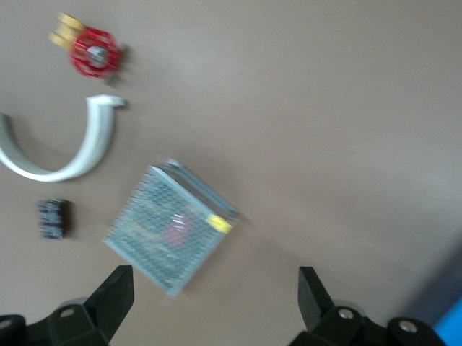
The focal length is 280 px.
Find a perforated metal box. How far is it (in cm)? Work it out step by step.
Pixel: (174, 220)
Edges: (135, 266), (203, 182)
Span in pixels = √((203 - 135)² + (266 - 182)²) = 108 px
True span ≈ 12.1 cm
Distance from the camera = focal length × true span / span in pixels = 280 × 12.1 / 108 = 31.4 cm
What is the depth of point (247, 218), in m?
0.317
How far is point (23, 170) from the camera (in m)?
0.340
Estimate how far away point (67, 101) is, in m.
0.339
